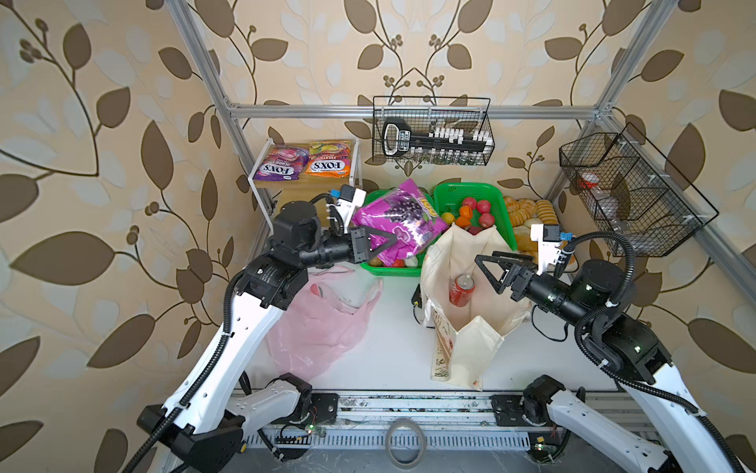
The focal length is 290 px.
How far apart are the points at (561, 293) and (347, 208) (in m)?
0.398
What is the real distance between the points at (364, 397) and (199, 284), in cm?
56.7
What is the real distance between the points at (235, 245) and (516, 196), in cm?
110.5
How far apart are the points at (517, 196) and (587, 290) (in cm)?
85.8
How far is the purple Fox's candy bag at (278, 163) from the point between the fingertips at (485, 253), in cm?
62.9
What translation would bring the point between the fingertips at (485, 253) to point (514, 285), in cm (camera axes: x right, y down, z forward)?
4.1, 5.7, -4.1
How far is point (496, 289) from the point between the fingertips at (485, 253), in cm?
9.7
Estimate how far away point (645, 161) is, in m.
0.745
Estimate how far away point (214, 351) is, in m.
0.402
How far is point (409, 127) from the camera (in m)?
0.828
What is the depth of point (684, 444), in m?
0.393
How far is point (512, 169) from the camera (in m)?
1.128
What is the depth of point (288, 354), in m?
0.760
